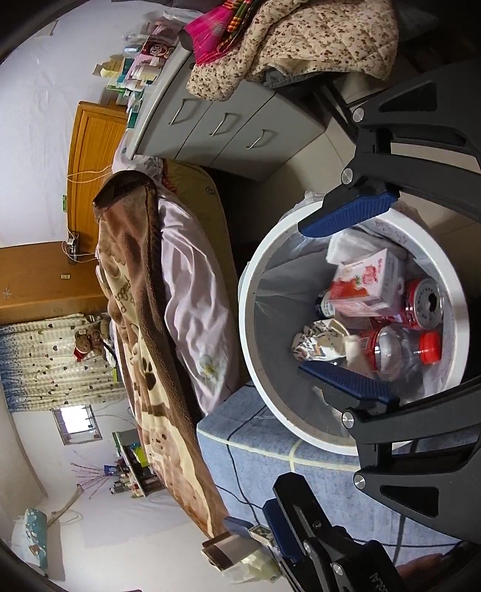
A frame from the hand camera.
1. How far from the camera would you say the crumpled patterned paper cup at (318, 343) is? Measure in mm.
238 mm.
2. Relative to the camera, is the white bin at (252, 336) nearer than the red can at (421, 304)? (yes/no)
No.
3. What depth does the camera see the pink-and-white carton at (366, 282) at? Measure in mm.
181 mm.
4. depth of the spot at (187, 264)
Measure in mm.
577 mm.
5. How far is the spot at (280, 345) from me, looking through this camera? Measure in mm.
281 mm.
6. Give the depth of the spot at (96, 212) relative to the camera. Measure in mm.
624 mm.
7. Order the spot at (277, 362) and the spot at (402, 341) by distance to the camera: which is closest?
The spot at (402, 341).
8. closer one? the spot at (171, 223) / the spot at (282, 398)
The spot at (282, 398).
